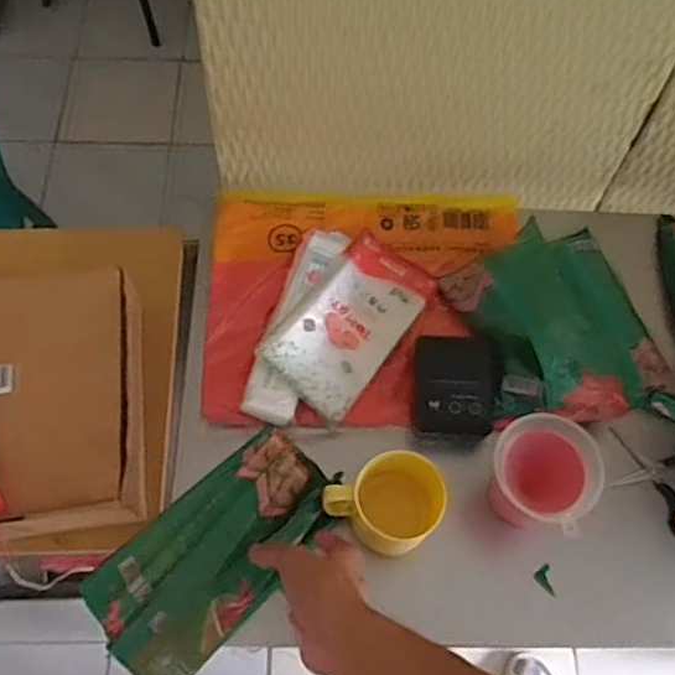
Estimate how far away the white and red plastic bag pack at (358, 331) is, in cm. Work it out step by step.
Endpoints: (401, 258), (299, 400)
Real size: about 19.0 cm
Apparent size = sqrt((401 - 299)^2 + (400 - 258)^2) = 175 px
Focal length: about 710 px
Depth = focal length * real size / apparent size = 710 * 19.0 / 175 = 77.1 cm
